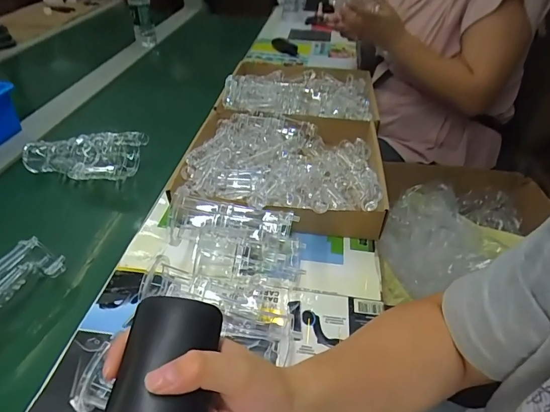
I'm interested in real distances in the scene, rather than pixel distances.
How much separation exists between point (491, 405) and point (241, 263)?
0.288 metres

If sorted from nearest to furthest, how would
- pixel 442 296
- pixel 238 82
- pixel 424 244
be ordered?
pixel 442 296 → pixel 424 244 → pixel 238 82

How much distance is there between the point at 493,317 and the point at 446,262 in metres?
0.420

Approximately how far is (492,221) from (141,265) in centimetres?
74.0

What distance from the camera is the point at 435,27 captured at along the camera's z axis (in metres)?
0.768

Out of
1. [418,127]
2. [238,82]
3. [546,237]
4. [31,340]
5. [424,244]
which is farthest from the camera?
[418,127]

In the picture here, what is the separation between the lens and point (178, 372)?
20.9 centimetres

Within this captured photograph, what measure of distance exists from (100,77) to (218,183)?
0.906 meters

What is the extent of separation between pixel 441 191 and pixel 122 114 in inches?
50.47

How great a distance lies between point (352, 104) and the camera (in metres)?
0.777

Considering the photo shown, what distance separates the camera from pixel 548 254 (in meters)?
0.278

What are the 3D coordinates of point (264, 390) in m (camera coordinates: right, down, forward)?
(-0.006, 0.114, 0.235)

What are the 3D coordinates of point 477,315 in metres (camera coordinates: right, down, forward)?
(0.177, 0.096, 0.332)

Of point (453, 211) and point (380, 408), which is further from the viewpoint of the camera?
point (453, 211)

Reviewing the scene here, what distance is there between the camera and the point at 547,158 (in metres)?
1.466

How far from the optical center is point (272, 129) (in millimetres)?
690

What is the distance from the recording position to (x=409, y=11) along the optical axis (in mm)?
811

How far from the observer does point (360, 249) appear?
52.8 cm

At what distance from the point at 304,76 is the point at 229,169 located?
0.462m

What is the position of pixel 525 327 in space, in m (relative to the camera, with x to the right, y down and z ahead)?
(0.190, 0.092, 0.288)

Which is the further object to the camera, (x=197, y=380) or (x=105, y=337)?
(x=105, y=337)

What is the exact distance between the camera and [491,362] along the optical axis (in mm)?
325

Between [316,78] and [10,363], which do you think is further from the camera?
[316,78]
